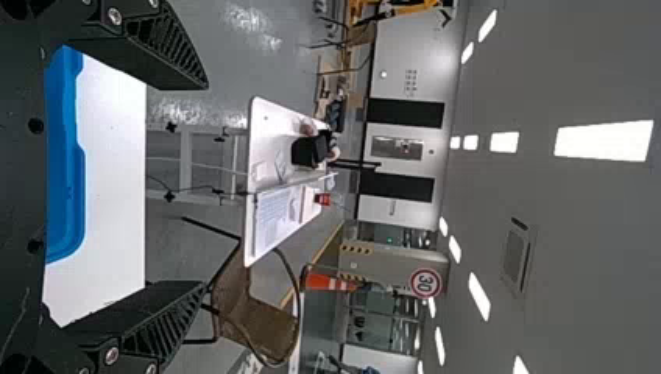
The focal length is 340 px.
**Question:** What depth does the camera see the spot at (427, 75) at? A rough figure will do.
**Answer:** about 8.32 meters

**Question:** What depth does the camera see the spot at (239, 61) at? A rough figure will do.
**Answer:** about 2.47 meters

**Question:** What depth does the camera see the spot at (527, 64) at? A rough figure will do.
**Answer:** about 4.39 meters

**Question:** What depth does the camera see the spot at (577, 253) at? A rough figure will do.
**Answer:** about 2.74 meters

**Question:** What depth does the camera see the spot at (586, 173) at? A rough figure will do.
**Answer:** about 2.75 meters

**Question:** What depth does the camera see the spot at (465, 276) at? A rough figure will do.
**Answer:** about 6.19 meters

